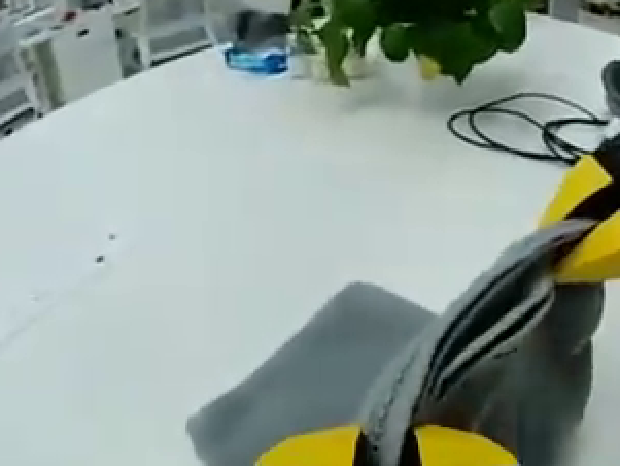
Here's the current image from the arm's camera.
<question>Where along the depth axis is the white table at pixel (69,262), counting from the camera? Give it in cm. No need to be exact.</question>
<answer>I'd estimate 42 centimeters.</answer>
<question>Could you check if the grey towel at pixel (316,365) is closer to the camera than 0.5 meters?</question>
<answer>Yes.</answer>
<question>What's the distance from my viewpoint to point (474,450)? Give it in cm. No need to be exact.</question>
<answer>Close to 8 centimeters.</answer>
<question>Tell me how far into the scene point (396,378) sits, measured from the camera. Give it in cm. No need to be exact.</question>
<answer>Maybe 12 centimeters.</answer>
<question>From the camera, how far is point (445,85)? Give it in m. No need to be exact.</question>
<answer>I'd say 0.72 meters.</answer>
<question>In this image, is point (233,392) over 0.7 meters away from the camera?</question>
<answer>No.</answer>
